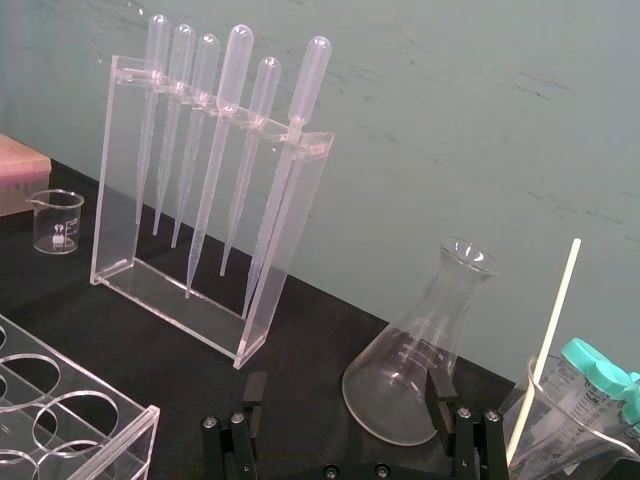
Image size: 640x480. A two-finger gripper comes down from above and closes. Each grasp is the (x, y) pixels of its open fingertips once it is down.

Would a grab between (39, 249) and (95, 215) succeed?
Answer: Yes

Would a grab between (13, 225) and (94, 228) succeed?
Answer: Yes

